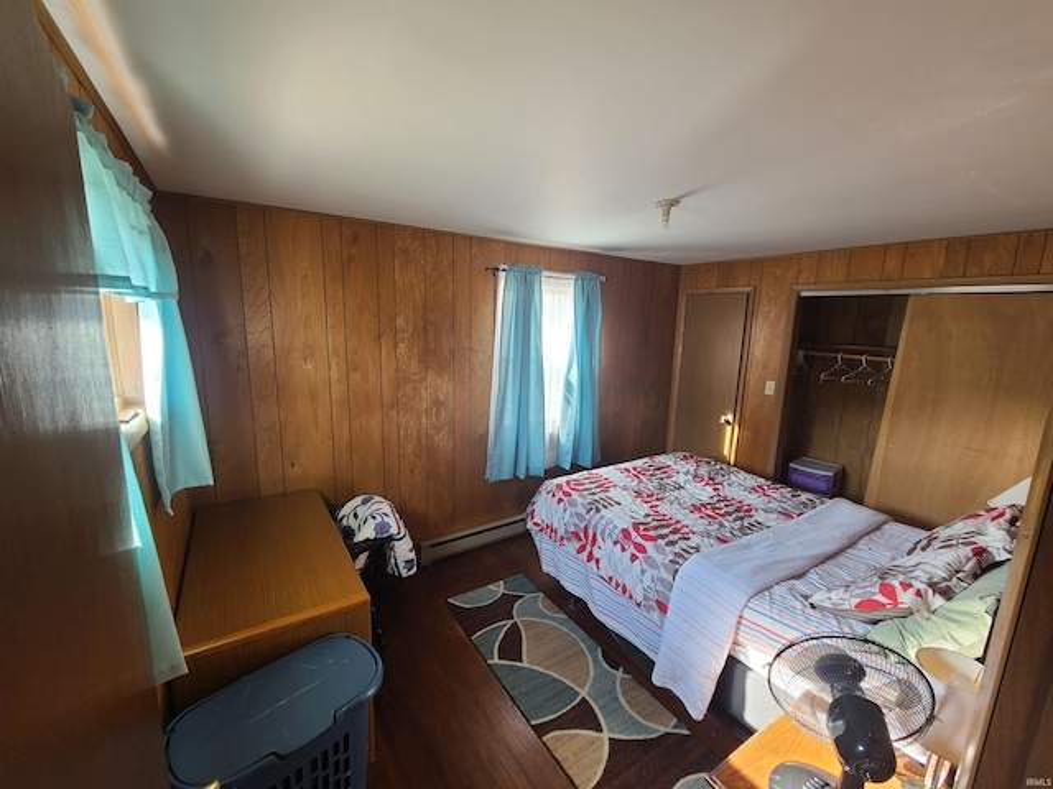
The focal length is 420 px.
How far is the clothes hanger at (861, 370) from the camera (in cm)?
337.6
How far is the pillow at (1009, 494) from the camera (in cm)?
193.8
